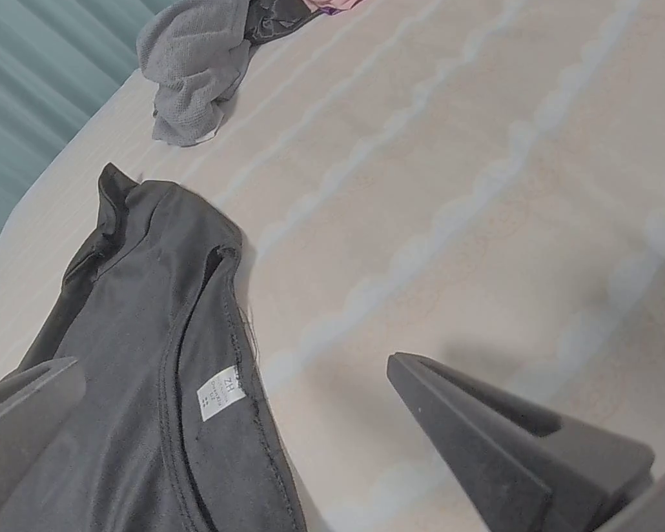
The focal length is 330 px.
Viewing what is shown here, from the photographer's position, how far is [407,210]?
0.178 meters

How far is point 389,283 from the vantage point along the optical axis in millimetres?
166

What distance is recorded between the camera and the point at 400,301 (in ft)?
0.522

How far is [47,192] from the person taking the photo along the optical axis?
2.313 ft

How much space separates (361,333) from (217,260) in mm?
113

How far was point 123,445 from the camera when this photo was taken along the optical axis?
0.557 ft

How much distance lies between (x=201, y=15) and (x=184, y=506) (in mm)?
480

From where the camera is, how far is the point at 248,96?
1.071 ft

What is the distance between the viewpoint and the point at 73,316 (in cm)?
28.0

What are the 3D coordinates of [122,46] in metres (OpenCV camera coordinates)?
(-0.873, -0.951, 1.053)

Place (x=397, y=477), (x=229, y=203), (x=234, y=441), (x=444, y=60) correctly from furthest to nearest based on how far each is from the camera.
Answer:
(x=229, y=203), (x=444, y=60), (x=234, y=441), (x=397, y=477)

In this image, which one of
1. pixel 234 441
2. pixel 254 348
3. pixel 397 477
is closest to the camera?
pixel 397 477

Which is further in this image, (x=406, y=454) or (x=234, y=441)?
(x=234, y=441)

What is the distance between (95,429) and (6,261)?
775 millimetres

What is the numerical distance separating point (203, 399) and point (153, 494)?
6.2 cm

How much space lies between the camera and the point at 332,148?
22.5 cm

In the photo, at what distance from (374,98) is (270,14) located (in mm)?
273

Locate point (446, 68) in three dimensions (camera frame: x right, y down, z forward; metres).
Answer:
(0.085, -0.127, 0.207)

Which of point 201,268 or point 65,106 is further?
point 65,106

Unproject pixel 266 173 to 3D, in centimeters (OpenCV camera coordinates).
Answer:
(-4.9, -7.1, 24.8)

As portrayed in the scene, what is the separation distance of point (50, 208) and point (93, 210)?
0.348 meters

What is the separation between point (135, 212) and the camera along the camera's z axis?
0.308 meters
